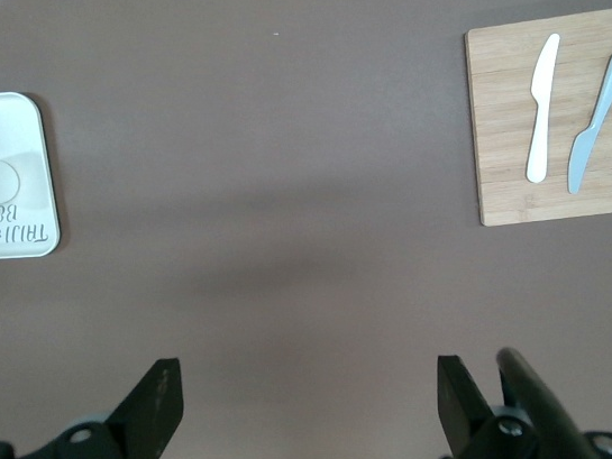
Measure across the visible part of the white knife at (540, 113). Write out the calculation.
True size ≈ 16.9 cm
Endpoints: (533, 182), (548, 38)
Size in pixels = √((548 − 533)² + (182 − 38)²) = 145 px
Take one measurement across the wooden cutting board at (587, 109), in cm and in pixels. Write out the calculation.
True size ≈ 23.6 cm
Endpoints: (577, 14), (598, 212)
Size in pixels = √((598 − 577)² + (212 − 14)²) = 199 px
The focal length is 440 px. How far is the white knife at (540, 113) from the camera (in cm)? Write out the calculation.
Distance = focal length × true size ÷ size in pixels = 440 × 16.9 ÷ 145 = 51.3 cm
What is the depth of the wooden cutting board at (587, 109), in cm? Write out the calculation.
Distance = focal length × true size ÷ size in pixels = 440 × 23.6 ÷ 199 = 52.2 cm
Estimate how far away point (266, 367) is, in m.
0.60
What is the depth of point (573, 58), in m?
0.51
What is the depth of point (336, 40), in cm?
53.4
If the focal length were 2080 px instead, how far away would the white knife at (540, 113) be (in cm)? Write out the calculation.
Distance = focal length × true size ÷ size in pixels = 2080 × 16.9 ÷ 145 = 242.4 cm
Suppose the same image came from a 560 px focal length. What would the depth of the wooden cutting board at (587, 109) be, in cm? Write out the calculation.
Distance = focal length × true size ÷ size in pixels = 560 × 23.6 ÷ 199 = 66.4 cm
